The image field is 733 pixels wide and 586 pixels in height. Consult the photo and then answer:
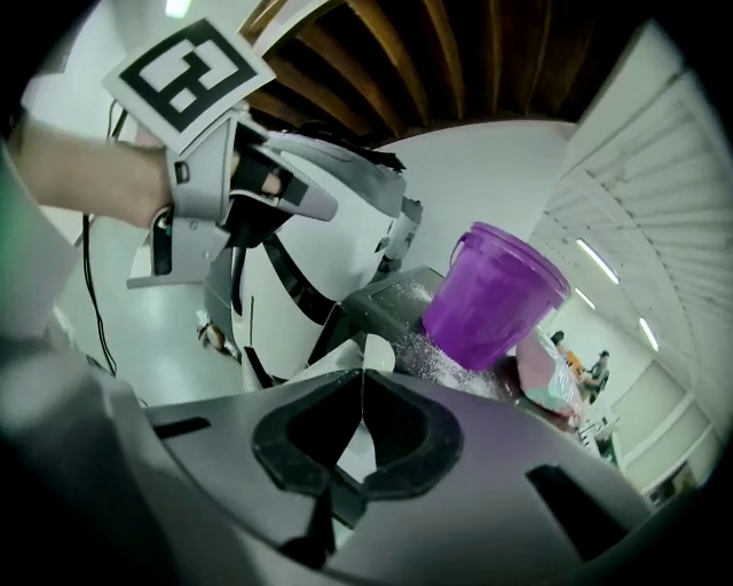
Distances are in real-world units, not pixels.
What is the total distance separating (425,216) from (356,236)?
4.034ft

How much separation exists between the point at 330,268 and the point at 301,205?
12.82 inches

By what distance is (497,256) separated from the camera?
0.518ft

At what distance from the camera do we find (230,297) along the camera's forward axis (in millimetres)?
511

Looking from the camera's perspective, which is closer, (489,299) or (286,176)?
(286,176)

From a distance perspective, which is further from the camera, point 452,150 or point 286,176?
point 452,150

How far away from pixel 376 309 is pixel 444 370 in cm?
11.5

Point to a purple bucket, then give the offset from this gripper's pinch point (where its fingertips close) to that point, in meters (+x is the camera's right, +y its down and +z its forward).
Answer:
(493,293), offset (0.147, -0.046, 0.059)

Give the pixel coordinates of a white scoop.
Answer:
(370, 353)

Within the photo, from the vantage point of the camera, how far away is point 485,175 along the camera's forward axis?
1.08m

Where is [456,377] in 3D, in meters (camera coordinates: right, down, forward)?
(0.107, 0.107, 0.178)

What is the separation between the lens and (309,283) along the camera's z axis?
1.486 ft

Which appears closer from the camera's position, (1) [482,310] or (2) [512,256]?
(2) [512,256]

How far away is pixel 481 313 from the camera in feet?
0.58

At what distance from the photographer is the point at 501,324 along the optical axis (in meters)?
0.17

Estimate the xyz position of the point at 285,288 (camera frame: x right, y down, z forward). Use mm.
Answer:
(-219, 5, 450)

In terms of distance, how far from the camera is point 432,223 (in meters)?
1.41

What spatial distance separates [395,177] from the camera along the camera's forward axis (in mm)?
443

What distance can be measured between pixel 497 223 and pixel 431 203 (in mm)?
587
